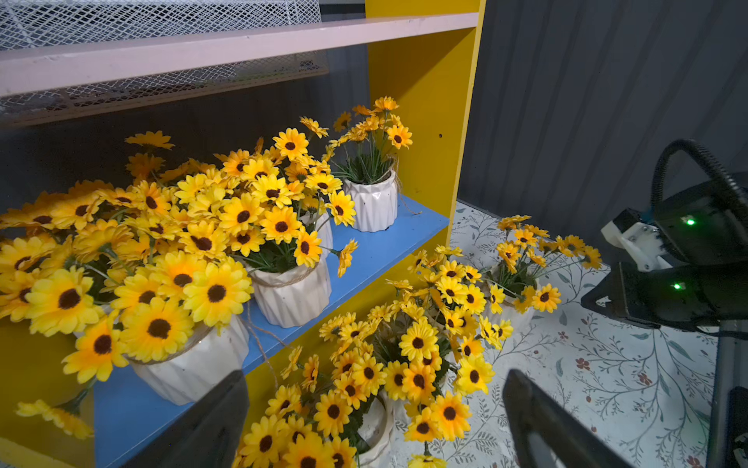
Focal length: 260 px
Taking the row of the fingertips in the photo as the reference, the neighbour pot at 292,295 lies above it.
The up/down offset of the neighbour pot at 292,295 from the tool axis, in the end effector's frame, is 3.6in down.
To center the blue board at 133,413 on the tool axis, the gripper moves 9.0in left and 6.5in down.
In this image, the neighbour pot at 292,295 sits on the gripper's left.
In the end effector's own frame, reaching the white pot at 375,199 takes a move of 0.1in right, 2.0in down and 12.6in forward.
